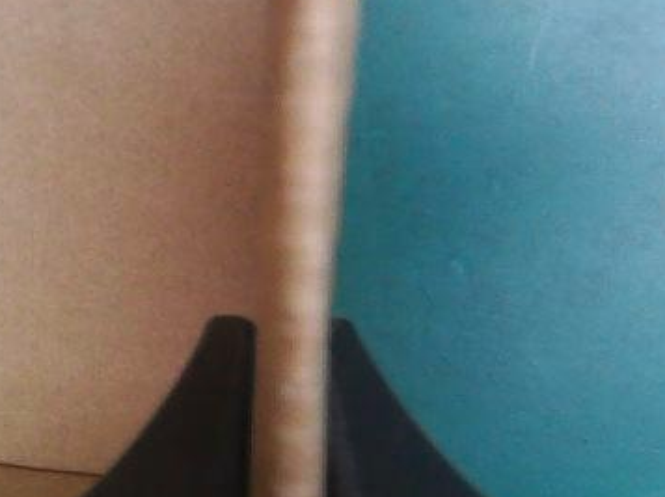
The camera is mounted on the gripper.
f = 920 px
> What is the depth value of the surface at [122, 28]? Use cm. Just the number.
14.3
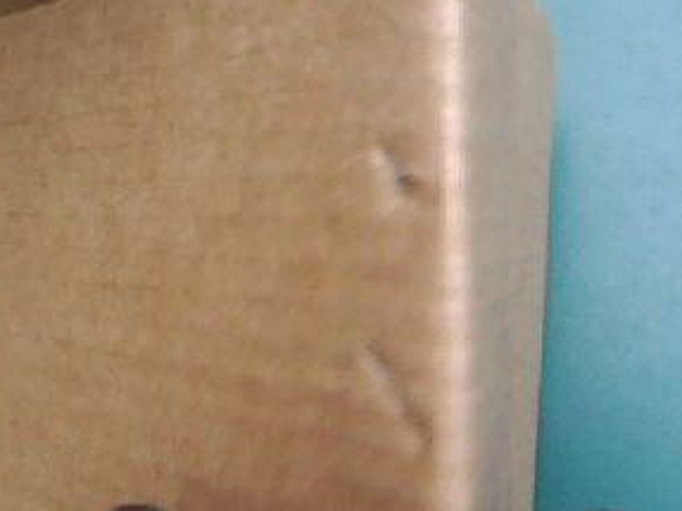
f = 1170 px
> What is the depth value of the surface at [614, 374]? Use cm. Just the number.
22.4
